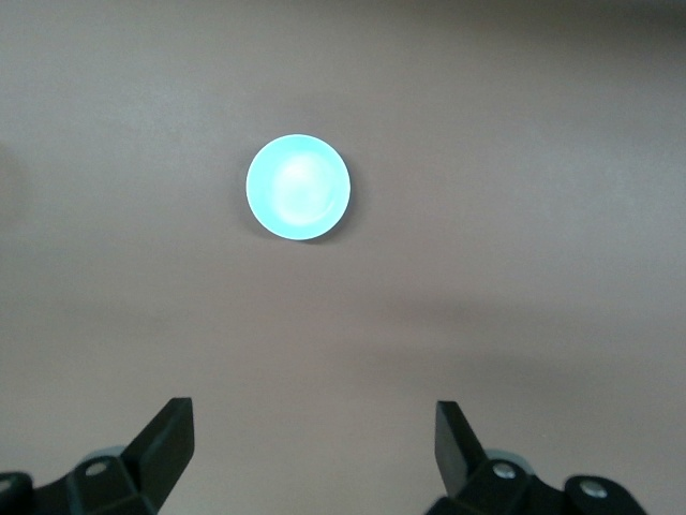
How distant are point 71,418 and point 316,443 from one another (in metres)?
0.338

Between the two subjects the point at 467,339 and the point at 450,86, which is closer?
the point at 450,86

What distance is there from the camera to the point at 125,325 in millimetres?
545

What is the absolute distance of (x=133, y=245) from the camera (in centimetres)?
53.0

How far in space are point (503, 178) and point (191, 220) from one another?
0.400 meters

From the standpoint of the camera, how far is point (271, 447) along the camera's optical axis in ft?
1.880

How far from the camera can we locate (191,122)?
0.510 metres

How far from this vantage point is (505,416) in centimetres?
57.1

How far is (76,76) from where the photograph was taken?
500mm

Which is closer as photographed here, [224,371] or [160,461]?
[160,461]

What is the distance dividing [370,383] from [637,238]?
401 mm

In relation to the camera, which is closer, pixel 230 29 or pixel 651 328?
pixel 230 29

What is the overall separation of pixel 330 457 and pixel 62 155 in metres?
0.529

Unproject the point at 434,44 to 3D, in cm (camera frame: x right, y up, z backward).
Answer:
(10.8, 26.1, -50.2)

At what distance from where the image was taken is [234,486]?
0.581 m

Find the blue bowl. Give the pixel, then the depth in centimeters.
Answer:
(297,187), 51.4 centimeters

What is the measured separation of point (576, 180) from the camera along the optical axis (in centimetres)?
52.7

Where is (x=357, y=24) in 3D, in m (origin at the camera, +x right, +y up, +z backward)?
(0.014, 0.283, -0.497)
